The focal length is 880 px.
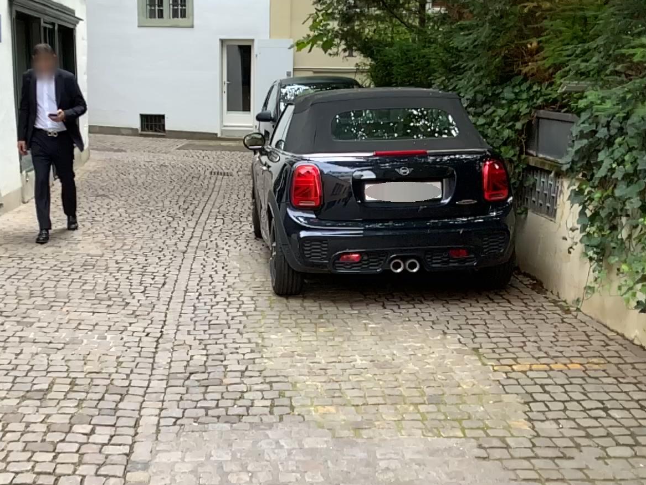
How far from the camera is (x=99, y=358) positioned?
188 inches

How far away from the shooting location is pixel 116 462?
347 centimetres

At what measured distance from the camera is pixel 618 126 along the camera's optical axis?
15.6 ft

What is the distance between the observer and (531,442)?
3.81 meters

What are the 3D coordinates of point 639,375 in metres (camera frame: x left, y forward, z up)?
(-1.64, 4.70, -0.69)

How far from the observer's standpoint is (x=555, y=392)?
4429 millimetres

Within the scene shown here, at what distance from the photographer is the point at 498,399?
430cm

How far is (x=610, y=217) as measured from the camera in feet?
15.8

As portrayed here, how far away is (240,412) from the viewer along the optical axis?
4064 mm

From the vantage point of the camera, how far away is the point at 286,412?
408 centimetres
